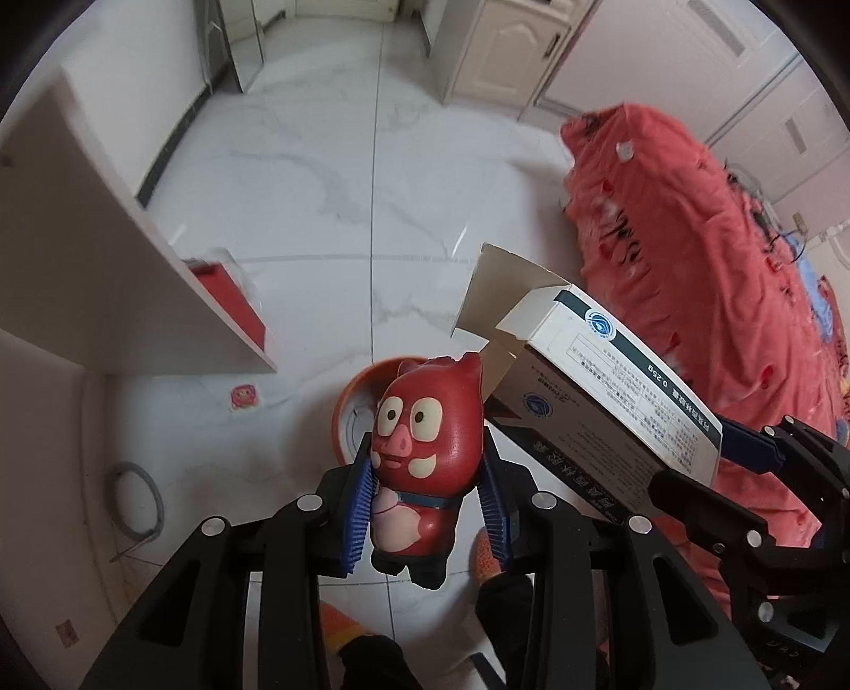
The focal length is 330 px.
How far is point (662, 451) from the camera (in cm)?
8.8
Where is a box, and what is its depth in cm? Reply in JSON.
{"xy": [588, 401], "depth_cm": 9.7}
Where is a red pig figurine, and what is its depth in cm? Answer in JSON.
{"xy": [429, 422], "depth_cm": 9.3}
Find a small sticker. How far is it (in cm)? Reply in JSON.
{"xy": [243, 396], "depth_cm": 64.4}
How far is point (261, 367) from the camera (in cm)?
61.4
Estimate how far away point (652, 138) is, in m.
0.489
